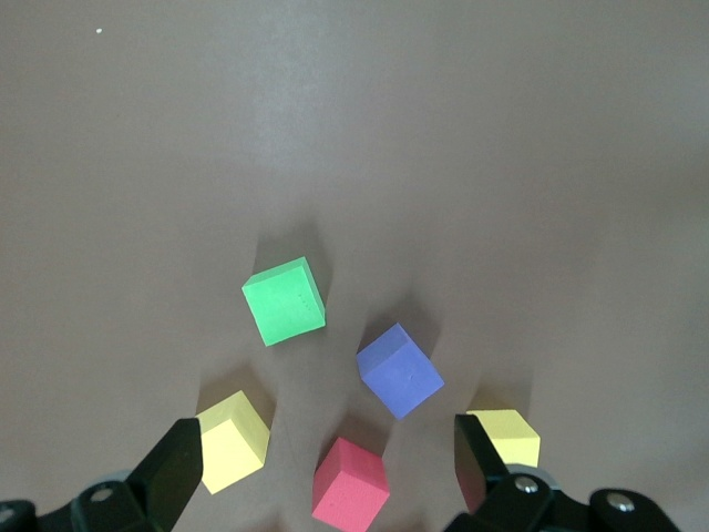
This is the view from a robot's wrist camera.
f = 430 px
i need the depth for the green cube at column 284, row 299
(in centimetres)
~39.6 centimetres
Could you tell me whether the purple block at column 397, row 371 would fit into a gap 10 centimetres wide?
yep
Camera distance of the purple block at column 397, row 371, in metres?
~0.418 metres
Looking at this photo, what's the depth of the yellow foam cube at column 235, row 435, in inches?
~16.3 inches
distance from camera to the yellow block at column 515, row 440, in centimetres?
~44.0 centimetres
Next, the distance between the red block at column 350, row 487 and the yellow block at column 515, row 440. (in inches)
~6.9 inches
